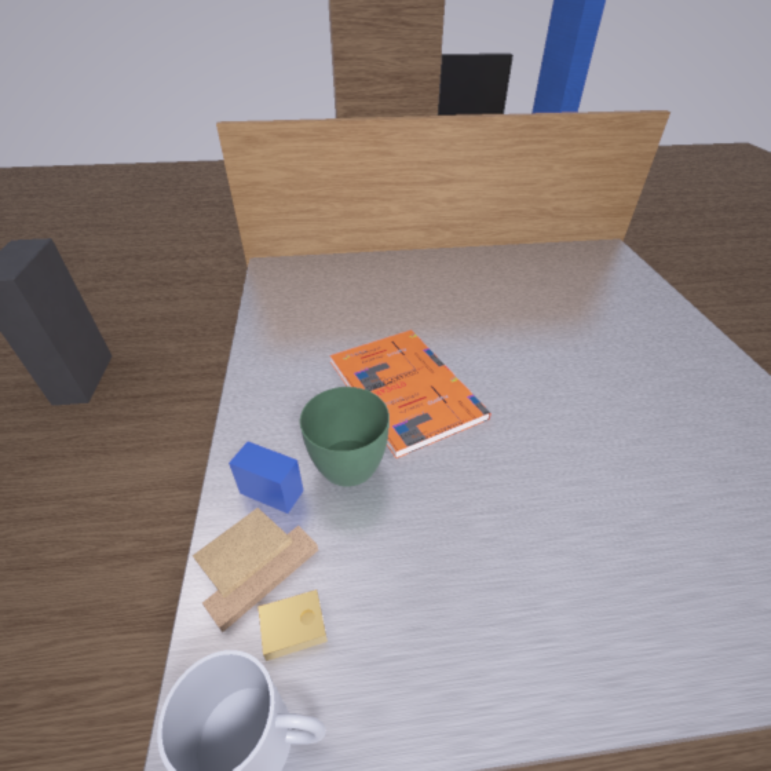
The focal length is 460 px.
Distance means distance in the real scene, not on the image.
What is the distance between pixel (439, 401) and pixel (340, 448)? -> 0.175 m
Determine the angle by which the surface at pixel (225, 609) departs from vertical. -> 90 deg
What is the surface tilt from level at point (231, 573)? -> 13 deg
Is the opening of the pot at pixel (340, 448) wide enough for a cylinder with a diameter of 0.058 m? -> yes
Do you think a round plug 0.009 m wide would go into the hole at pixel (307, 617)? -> yes
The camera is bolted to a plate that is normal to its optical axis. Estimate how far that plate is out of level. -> 47 deg
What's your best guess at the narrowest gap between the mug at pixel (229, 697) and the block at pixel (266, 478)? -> 0.194 m
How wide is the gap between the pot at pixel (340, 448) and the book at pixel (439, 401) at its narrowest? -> 0.016 m
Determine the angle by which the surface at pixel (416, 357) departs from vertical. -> 90 deg
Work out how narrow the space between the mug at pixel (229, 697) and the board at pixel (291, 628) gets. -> 0.022 m
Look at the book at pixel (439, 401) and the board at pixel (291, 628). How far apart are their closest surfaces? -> 0.216 m
